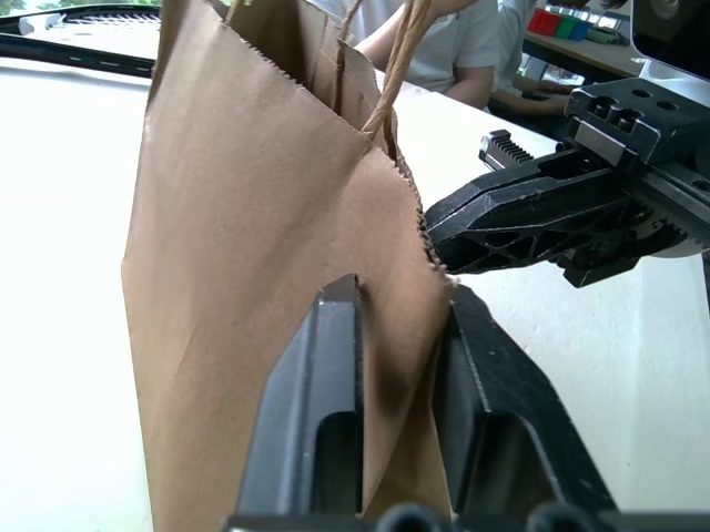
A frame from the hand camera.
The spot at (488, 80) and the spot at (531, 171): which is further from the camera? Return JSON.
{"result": "spot at (488, 80)"}
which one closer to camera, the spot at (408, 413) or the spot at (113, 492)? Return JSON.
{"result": "spot at (408, 413)"}
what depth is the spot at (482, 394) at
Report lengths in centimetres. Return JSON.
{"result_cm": 6.3}
